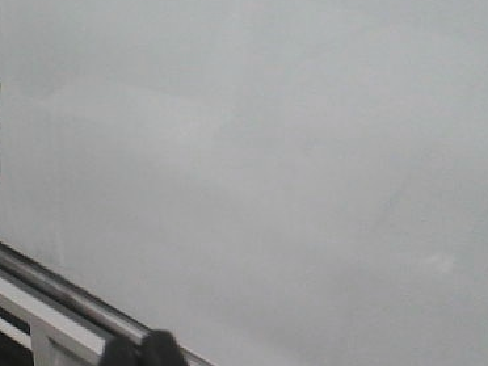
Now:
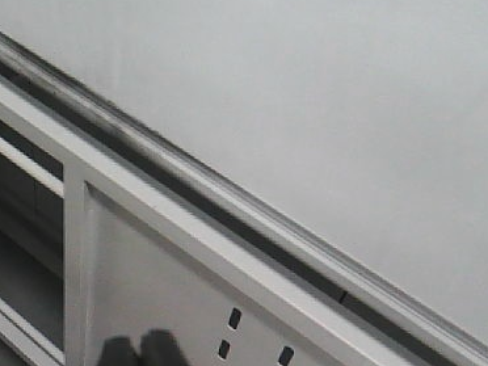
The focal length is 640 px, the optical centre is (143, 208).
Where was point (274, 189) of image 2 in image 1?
[191, 338]
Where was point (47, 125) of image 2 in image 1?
[13, 293]
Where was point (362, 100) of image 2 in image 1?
[234, 274]
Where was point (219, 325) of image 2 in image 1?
out of view
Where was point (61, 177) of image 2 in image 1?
[28, 333]
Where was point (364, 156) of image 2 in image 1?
[244, 313]
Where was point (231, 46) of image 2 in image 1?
[139, 237]
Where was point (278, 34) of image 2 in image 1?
[169, 230]
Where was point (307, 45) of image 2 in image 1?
[189, 237]
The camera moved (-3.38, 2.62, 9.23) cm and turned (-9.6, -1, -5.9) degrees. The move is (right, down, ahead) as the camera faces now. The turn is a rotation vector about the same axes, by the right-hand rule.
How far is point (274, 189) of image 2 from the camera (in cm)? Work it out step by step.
Match in image 1: (191, 338)
Lens distortion: small
With the camera's turn undone = (191, 338) rotated by (9.6, 1, 5.9) degrees = (193, 234)
Parallax in x = 193 - 274 = -81 px
Pixels from centre = 193 - 143 = 50 px
Depth = (focal length · move right - pixels from centre · move ahead) / parallax = (640 · (-3.38) - 50 · 9.23) / (-81) = (-2163.2 - 461.5) / (-81) = -2624.7 / (-81) = 32.4 cm
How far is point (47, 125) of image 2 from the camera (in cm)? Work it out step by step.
Match in image 1: (13, 293)
Lens distortion: small
With the camera's turn undone = (13, 293) rotated by (9.6, 1, 5.9) degrees = (23, 172)
Parallax in y = 172 - 125 = 47 px
Pixels from centre = 172 - 208 = -36 px
Depth = (focal length · move down - pixels from centre · move ahead) / parallax = (640 · 2.62 - (-36) · 9.23) / 47 = (1676.8 - (-332.28)) / 47 = 2009.08 / 47 = 42.7 cm
